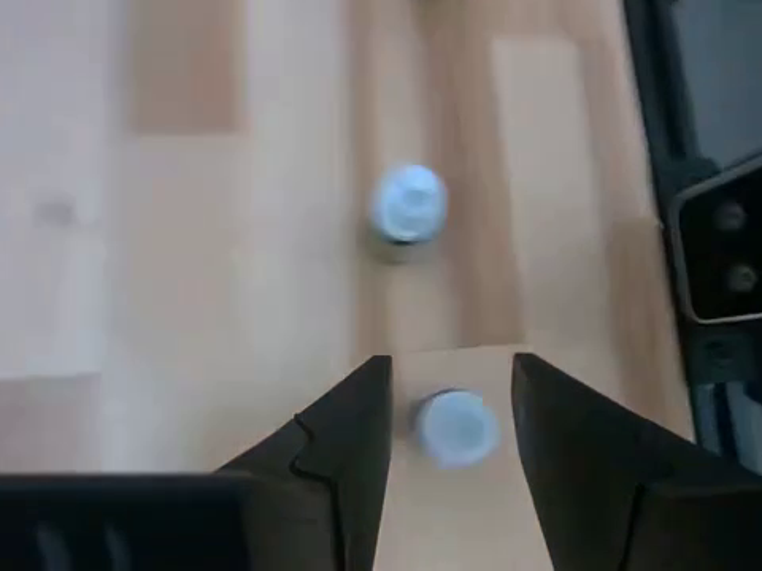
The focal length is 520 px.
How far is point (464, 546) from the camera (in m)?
0.155
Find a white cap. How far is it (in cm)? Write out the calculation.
Position in the image: (457, 422)
Opposite edges: (419, 438), (496, 418)
Apparent size = sqrt((496 - 419)^2 + (438 - 418)^2) = 80 px
True size: about 1.9 cm
Depth = focal length * true size / apparent size = 520 * 1.9 / 80 = 12.3 cm
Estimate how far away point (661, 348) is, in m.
0.175
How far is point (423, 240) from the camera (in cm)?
17.0
